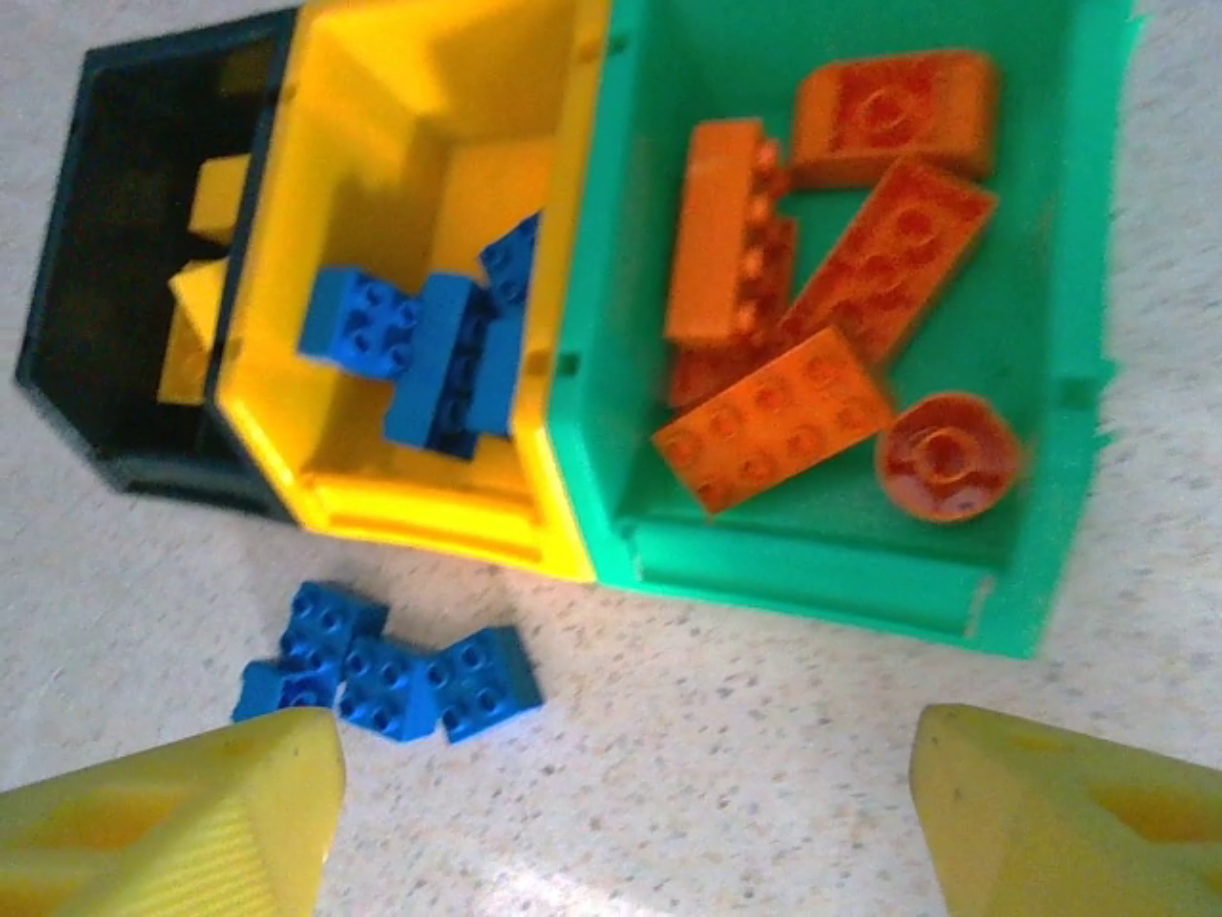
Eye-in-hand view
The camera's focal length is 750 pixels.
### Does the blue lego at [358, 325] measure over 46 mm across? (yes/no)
No

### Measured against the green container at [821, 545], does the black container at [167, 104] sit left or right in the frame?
Left

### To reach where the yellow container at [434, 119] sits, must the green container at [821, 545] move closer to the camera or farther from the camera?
Farther

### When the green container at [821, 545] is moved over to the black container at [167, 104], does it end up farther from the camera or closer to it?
Farther

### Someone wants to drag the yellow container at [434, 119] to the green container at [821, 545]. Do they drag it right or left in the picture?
Right

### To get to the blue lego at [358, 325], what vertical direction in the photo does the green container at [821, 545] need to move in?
Up

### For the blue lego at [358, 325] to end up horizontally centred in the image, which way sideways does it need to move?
Right

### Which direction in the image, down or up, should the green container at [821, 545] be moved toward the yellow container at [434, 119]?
Up

